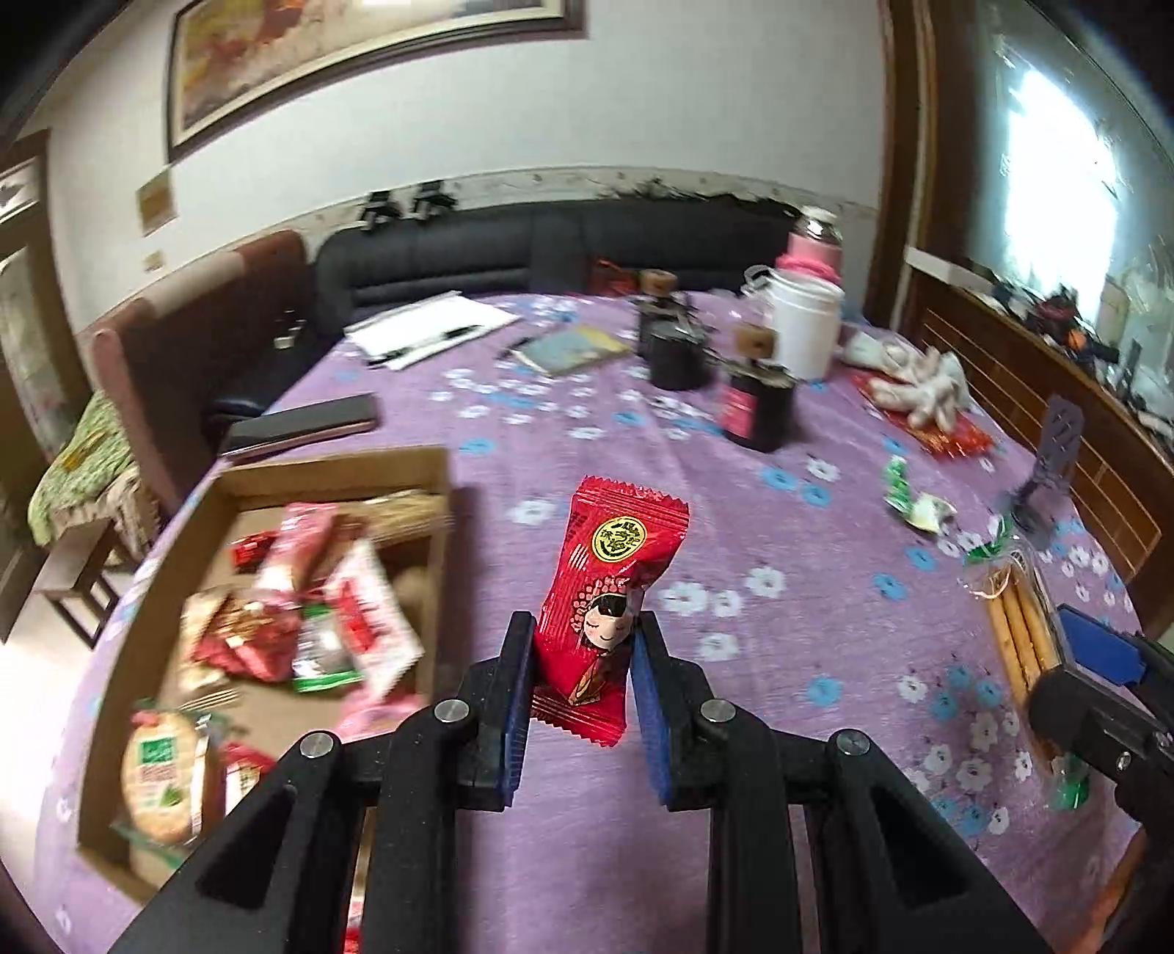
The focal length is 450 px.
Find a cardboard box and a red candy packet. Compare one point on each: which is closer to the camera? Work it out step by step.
Cardboard box: at (246, 498), depth: about 28.6 cm
Red candy packet: at (625, 534), depth: about 10.9 cm
Compare the depths: 10.9 < 28.6
Closer to the camera: red candy packet
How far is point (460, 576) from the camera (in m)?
0.253
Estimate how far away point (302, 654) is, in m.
0.188
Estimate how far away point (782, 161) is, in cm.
120.5
